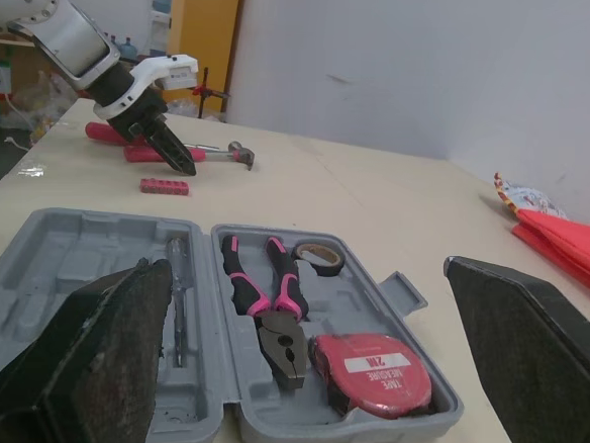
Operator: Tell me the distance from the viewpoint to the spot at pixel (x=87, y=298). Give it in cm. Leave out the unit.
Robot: 6.8
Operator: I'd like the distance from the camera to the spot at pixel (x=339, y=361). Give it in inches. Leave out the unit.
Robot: 8.4
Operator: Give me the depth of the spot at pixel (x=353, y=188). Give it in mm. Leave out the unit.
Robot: 587
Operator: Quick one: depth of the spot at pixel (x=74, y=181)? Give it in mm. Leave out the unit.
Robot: 383
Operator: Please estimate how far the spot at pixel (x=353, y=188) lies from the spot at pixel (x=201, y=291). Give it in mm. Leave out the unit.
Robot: 385
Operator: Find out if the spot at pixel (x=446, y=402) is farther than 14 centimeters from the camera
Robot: Yes.
